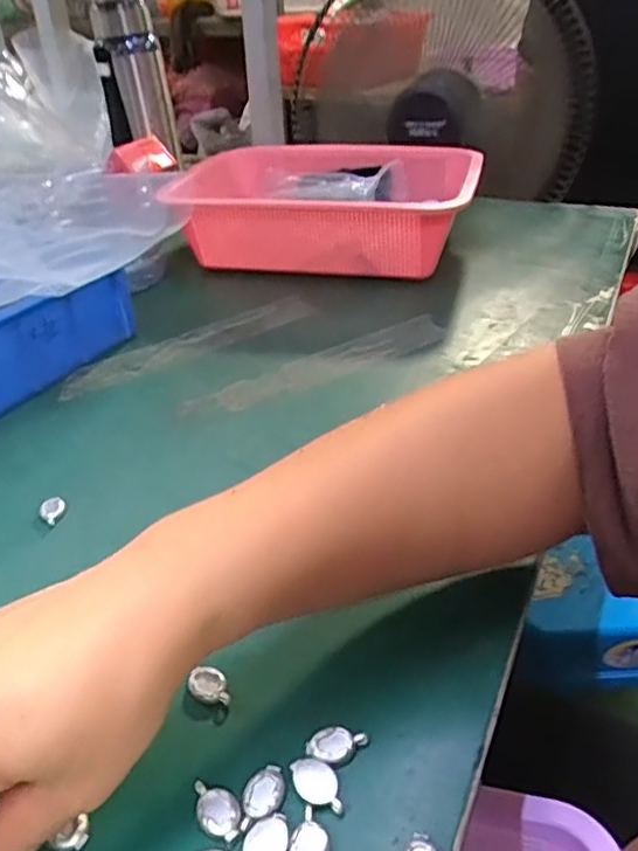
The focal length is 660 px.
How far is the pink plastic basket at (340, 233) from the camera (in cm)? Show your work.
Edge pixels: (159, 194), (471, 202)
Real size ≈ 32.6 cm
Size in pixels = √((471 - 159)² + (202 - 194)²) = 312 px
Distance from the camera = focal length × real size / size in pixels = 660 × 32.6 / 312 = 69.0 cm
